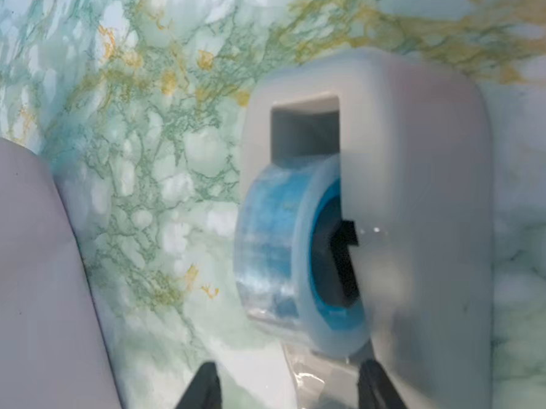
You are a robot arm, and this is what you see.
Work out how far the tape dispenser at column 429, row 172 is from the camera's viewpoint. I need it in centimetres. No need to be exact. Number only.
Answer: 9
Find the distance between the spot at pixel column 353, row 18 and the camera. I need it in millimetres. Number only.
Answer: 145
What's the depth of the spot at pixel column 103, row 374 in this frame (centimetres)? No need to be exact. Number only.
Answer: 28
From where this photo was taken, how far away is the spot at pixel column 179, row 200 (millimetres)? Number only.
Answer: 226
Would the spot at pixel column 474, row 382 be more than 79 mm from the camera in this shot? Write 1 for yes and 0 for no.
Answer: 1
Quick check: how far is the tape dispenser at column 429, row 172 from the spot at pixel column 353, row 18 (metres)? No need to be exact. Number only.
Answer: 0.08
